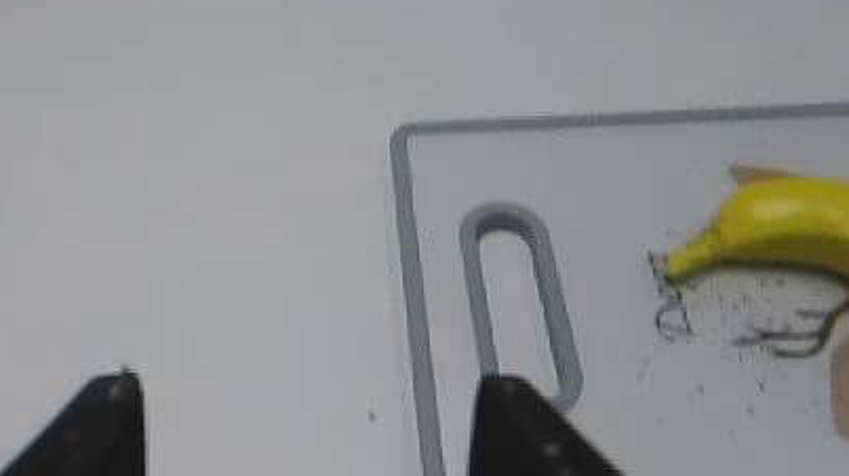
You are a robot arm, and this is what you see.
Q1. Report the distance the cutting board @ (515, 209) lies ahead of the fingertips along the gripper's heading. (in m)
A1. Around 0.349 m

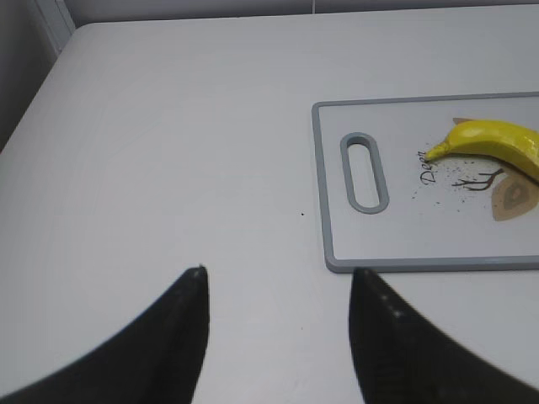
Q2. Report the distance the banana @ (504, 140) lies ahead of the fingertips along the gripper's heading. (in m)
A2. Around 0.302 m

